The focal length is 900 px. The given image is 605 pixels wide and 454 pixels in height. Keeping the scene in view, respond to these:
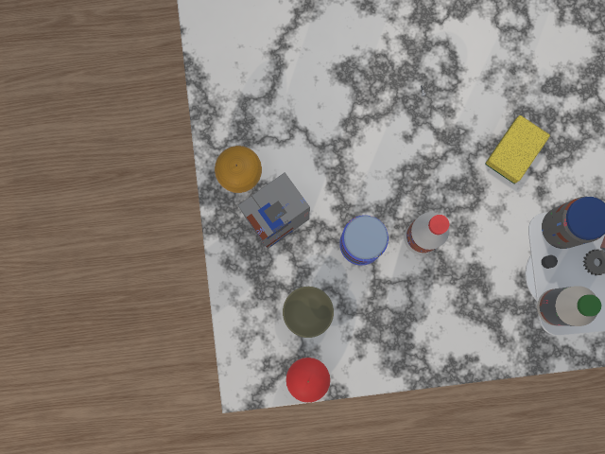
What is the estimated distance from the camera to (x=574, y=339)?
5.220 ft

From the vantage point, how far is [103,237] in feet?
7.400

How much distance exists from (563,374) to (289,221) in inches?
42.72

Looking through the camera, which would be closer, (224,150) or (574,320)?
(574,320)

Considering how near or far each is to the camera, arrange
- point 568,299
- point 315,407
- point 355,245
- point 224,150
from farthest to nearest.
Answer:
point 315,407, point 224,150, point 355,245, point 568,299

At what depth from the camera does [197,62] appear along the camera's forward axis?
1.646 meters

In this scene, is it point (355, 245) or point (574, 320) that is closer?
point (574, 320)

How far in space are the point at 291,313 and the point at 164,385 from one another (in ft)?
2.440

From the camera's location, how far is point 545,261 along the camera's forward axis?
140.4cm

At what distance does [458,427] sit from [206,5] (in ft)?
3.912

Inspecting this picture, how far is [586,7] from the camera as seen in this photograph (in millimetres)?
1654

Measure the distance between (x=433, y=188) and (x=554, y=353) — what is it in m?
0.361

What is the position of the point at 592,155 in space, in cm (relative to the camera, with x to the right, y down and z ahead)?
(52.4, -12.9, 162.5)

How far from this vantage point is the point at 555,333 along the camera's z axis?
1.415m

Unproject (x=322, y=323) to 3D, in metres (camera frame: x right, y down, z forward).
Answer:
(0.036, 0.171, 1.585)

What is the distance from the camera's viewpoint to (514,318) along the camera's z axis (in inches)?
62.81

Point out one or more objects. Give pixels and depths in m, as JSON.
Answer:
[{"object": "gear", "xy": [591, 264], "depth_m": 1.415}, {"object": "bottle", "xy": [568, 306], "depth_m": 1.278}]

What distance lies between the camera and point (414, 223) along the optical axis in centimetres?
147.4
